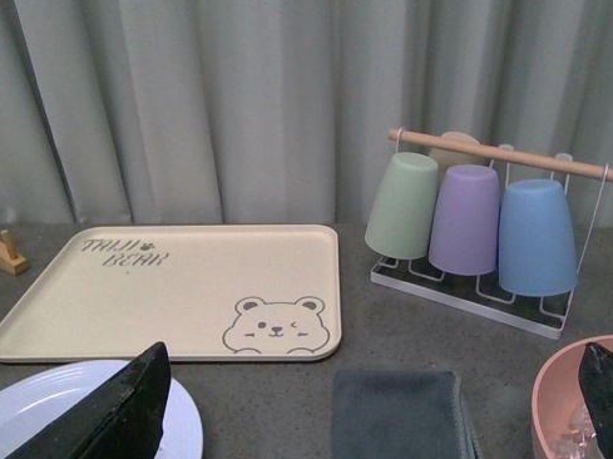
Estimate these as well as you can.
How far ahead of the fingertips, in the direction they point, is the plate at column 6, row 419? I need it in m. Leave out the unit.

0.212

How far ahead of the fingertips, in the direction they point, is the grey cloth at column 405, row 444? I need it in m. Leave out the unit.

0.204

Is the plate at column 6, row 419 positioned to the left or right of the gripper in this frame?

left

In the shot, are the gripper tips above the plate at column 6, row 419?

yes

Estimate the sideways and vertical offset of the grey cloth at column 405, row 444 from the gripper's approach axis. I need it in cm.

right 6.0 and down 28.9

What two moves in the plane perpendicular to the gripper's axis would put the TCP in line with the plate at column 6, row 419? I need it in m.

left 0.278 and down 0.271

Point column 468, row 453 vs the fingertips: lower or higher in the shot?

lower

